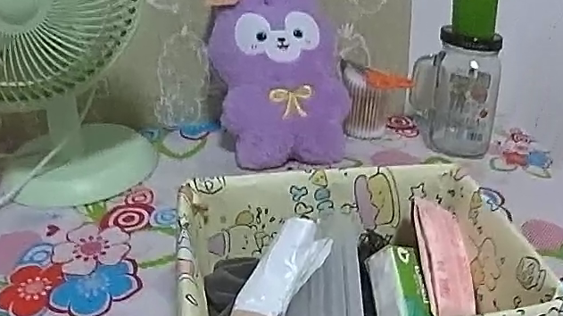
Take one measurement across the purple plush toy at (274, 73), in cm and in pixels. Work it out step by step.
True size ≈ 12.3 cm
Edges: (225, 83), (337, 62)
Size in the image = √((337 - 225)² + (83 - 62)²) = 114 px
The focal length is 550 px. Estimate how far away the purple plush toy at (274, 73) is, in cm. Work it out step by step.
Depth = focal length · true size / size in the image = 550 · 12.3 / 114 = 59.3 cm
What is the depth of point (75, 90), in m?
0.478
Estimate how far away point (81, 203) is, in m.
0.536
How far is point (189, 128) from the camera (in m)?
0.677
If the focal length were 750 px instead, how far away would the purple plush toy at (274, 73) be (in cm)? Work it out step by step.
Depth = focal length · true size / size in the image = 750 · 12.3 / 114 = 80.9 cm
